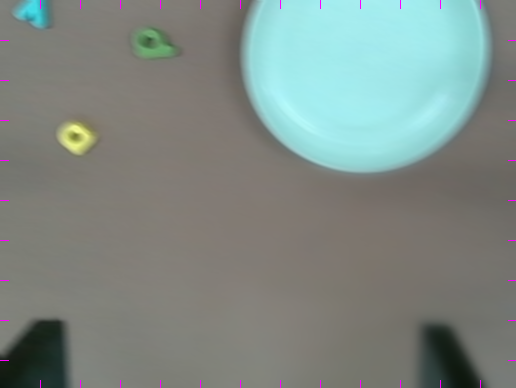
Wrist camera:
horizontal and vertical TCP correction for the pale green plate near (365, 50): Right by 80 mm, up by 76 mm
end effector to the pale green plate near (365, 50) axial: 357 mm
